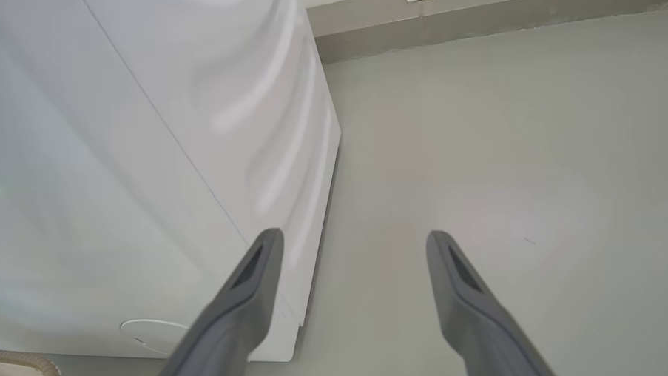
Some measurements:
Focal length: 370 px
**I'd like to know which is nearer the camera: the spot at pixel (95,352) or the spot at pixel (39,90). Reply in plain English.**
Closer: the spot at pixel (39,90)

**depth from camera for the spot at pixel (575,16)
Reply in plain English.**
The camera is 75.7 centimetres from the spot at pixel (575,16).

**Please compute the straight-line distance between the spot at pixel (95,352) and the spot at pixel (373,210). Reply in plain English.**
I'd say 42.8 centimetres.

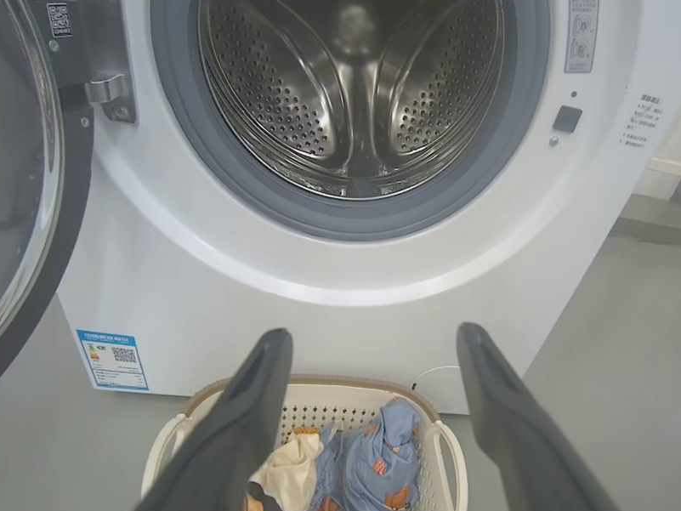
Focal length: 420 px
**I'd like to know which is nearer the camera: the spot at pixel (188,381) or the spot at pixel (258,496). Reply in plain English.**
Closer: the spot at pixel (258,496)

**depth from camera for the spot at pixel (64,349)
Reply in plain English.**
The camera is 63.9 centimetres from the spot at pixel (64,349).

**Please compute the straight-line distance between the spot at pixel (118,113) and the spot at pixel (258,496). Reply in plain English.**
I'd say 37.3 centimetres.

